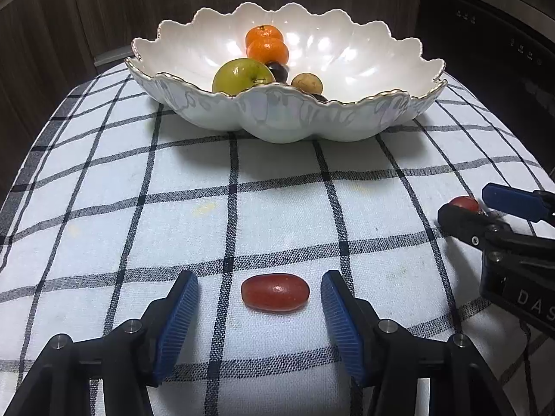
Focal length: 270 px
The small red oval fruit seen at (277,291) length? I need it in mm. about 30 mm
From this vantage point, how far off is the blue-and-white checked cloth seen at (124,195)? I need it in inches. about 6 in
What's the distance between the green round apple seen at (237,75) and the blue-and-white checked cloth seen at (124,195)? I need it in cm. about 11 cm
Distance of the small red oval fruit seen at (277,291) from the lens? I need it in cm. about 11 cm
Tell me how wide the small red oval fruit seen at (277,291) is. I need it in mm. about 17 mm
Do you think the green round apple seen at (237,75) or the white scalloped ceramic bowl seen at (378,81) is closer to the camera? the green round apple
